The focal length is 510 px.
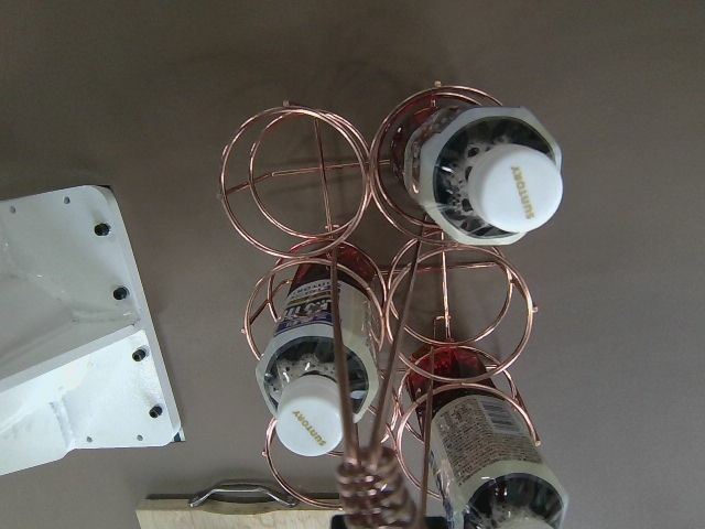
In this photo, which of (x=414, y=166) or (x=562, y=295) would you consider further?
(x=562, y=295)

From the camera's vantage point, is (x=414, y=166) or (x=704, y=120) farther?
(x=704, y=120)

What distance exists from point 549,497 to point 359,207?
0.737ft

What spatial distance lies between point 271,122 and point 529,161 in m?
0.27

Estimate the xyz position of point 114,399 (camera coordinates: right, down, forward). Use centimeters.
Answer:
(-23.2, 12.8, 49.7)

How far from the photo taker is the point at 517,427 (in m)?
0.31

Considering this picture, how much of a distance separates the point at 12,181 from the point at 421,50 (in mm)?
382

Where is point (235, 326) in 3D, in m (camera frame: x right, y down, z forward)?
(-0.107, 0.054, 0.466)

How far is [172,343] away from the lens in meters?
0.48

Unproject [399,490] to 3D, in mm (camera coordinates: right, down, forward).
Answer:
(22, 106, 243)

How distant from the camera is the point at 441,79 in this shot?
1.233 feet

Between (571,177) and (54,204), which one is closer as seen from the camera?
(571,177)

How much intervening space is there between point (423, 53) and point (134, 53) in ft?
0.76

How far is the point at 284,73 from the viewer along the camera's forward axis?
0.40 m

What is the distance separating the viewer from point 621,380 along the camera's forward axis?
1.358ft

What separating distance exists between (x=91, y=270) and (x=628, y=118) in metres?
0.46

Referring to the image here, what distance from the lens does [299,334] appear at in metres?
0.27

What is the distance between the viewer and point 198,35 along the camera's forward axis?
40.1 cm

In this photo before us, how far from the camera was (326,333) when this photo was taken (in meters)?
0.26

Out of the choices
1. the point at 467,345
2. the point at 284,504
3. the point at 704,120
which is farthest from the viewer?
the point at 284,504

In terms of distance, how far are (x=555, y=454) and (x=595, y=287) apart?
0.15m

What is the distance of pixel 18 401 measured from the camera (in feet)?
1.41

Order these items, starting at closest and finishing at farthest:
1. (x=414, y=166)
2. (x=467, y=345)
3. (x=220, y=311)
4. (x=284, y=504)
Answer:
1. (x=414, y=166)
2. (x=467, y=345)
3. (x=220, y=311)
4. (x=284, y=504)
